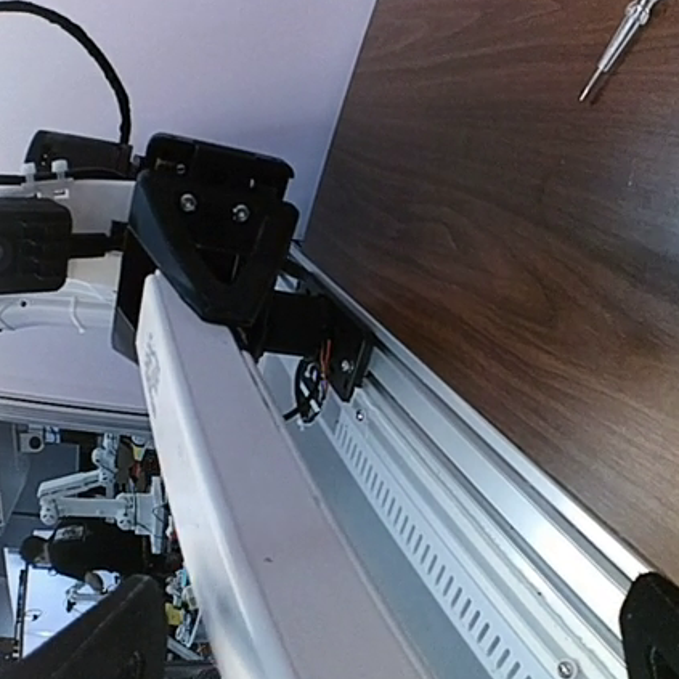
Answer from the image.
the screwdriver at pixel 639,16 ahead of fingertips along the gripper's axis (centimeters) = 23.1
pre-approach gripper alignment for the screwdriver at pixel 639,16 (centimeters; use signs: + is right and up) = [13.7, 14.5]
